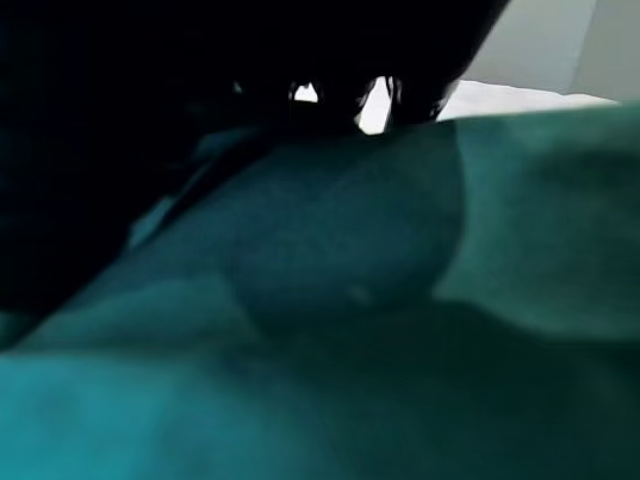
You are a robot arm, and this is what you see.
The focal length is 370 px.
[INFO] depth to the point at <156, 316>: 0.07 metres
[INFO] the point at <271, 313> distance from viewpoint: 0.07 metres
[INFO] the point at <209, 448> depth value: 0.05 metres
[INFO] the point at <54, 382> camera distance: 0.06 metres
[INFO] the point at <477, 353> distance from viewpoint: 0.07 metres
